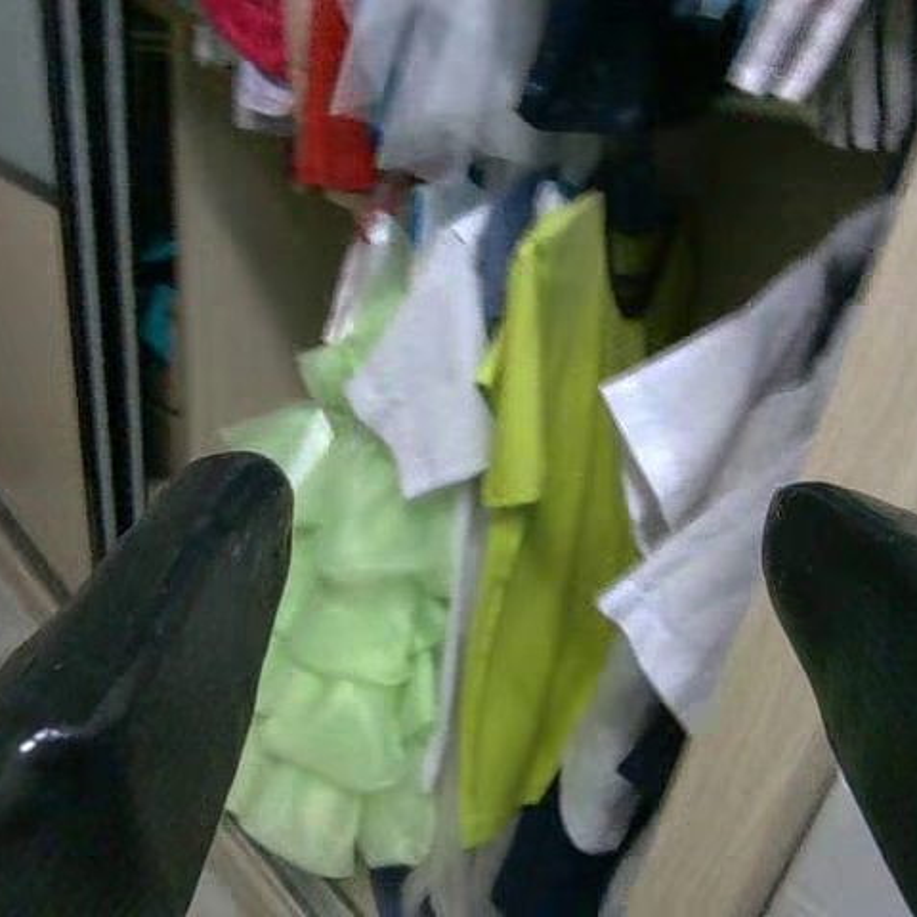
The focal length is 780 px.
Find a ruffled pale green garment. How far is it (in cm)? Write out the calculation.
Location: (325, 791)
Edges: (340, 341), (343, 876)
Span in the image = √((343 − 340)² + (876 − 341)²) = 535 px
Actual span ≈ 45.6 cm
Distance = focal length × actual span / span in the image = 780 × 45.6 / 535 = 66.5 cm
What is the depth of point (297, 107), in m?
0.637
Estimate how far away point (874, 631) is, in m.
0.079
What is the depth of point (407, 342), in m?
0.595
